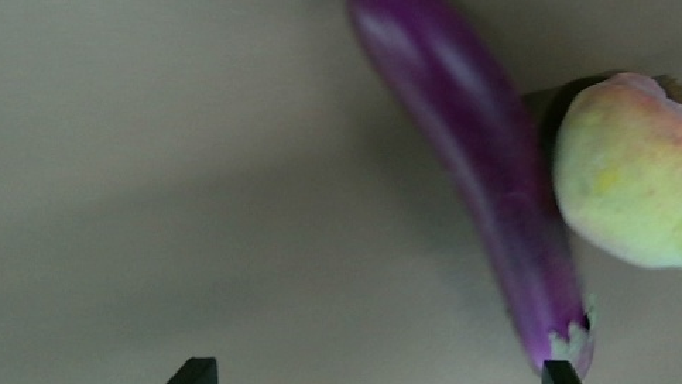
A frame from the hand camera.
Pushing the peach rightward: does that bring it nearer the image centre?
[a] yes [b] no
b
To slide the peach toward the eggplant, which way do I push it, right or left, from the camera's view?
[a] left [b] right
a
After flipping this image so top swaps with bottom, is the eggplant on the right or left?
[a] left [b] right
b
